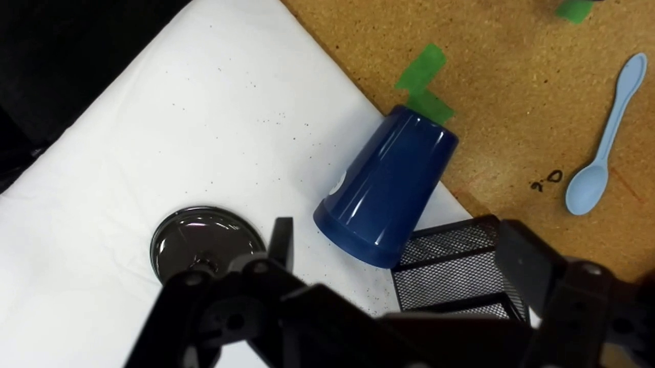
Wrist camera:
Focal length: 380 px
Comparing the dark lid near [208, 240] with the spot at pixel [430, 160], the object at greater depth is the dark lid near [208, 240].
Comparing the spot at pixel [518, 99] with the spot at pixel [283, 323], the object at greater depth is the spot at pixel [518, 99].
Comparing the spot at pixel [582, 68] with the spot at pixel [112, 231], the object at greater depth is the spot at pixel [112, 231].
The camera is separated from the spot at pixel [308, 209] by 0.371 metres.
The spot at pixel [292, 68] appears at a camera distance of 0.324 metres.
